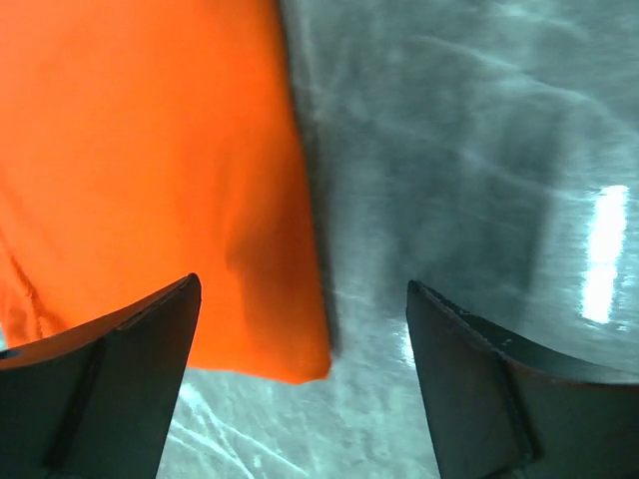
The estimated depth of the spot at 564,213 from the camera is 0.125 m.
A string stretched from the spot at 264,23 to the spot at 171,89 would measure 0.050 m.
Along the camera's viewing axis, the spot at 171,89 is 0.166 m out.
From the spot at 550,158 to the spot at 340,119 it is 0.073 m.
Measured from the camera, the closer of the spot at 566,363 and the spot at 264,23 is the spot at 566,363.
